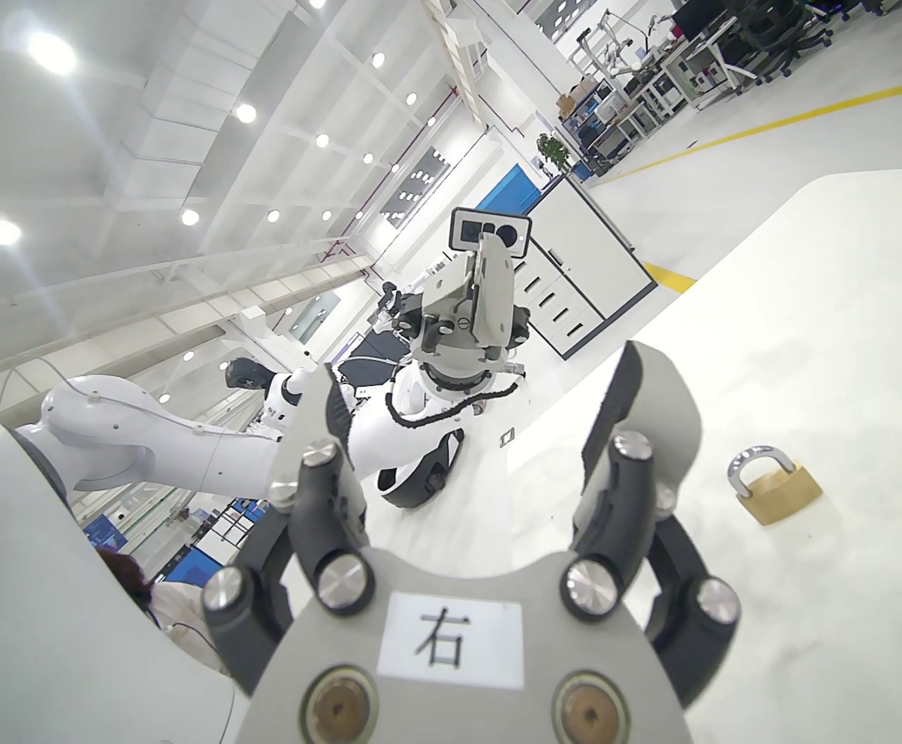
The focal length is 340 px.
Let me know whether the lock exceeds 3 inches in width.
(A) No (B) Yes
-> A
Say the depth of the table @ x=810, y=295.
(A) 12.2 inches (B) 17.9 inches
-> A
